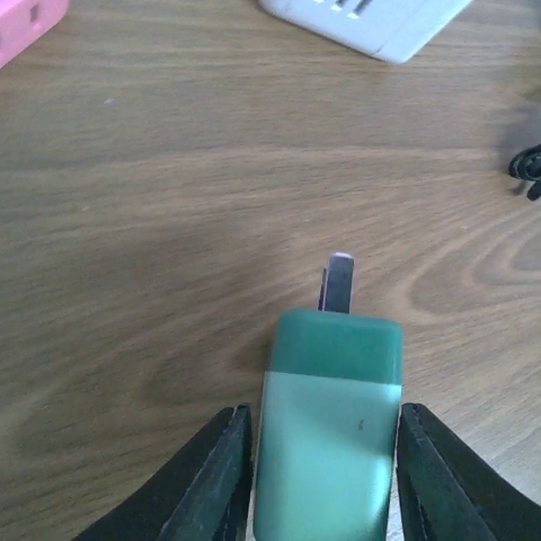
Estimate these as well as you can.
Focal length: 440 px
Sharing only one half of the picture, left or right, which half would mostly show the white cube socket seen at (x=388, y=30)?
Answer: Right
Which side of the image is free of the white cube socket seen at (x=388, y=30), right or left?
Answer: Left
